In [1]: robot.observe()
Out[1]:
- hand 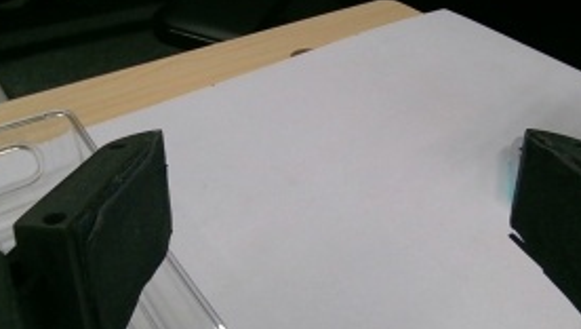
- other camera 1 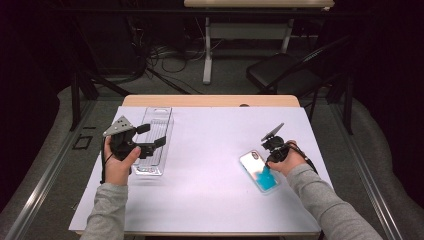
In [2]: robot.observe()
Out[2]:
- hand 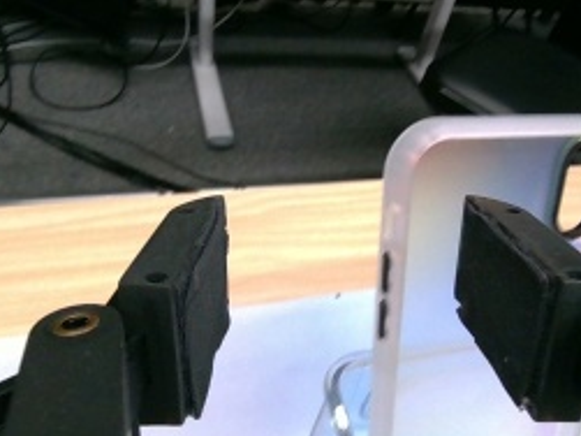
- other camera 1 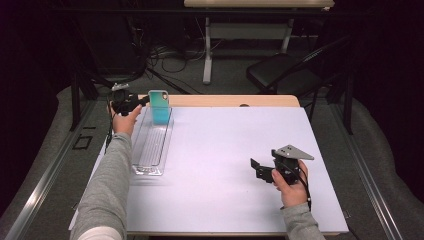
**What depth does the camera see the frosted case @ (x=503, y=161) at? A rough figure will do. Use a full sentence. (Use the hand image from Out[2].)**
The estimated depth of the frosted case @ (x=503, y=161) from the camera is 12 cm.

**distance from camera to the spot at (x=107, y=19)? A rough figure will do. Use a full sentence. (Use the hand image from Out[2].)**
From where the picture was taken, the spot at (x=107, y=19) is about 145 cm away.

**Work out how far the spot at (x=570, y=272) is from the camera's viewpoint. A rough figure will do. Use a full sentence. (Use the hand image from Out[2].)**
From where the picture was taken, the spot at (x=570, y=272) is about 8 cm away.

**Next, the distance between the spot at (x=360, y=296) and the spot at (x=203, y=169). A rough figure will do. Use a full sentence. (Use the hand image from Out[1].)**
In the real scene, the spot at (x=360, y=296) and the spot at (x=203, y=169) are separated by 15 cm, point to point.

